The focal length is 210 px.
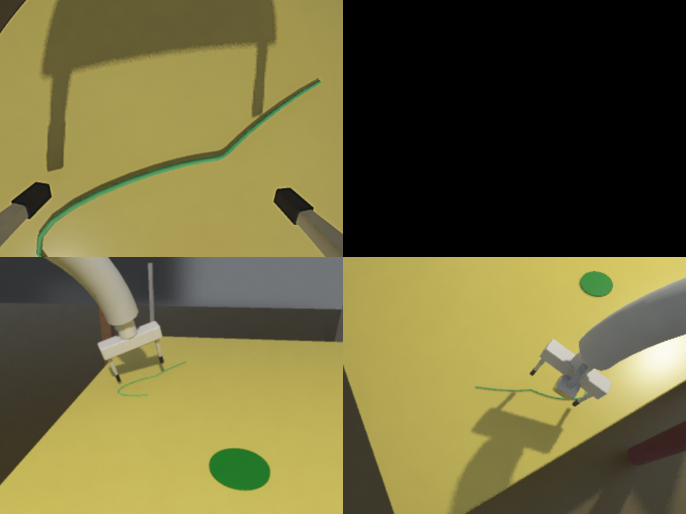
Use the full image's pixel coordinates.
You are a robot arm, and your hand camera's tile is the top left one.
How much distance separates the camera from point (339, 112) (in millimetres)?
177

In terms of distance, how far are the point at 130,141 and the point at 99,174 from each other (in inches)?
0.97

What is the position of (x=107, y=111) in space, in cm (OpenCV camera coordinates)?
(-3.4, -0.9, 10.9)

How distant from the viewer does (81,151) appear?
0.343ft

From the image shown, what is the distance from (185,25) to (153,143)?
0.08m

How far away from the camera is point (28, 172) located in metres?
0.10

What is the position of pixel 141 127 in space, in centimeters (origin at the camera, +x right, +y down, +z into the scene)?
(-1.7, 0.0, 11.4)

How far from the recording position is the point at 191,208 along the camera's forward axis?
0.12 meters

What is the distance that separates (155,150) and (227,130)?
1.89 inches

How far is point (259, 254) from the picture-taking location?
0.465ft

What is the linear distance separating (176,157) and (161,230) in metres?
0.05

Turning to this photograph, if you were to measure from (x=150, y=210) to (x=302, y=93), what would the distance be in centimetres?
14.8

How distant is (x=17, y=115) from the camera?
0.306ft

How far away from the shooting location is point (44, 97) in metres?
0.10

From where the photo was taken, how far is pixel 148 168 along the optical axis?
0.12 m

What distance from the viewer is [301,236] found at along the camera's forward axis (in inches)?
6.25

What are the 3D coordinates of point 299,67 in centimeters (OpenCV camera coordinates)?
(11.1, -5.3, 15.5)
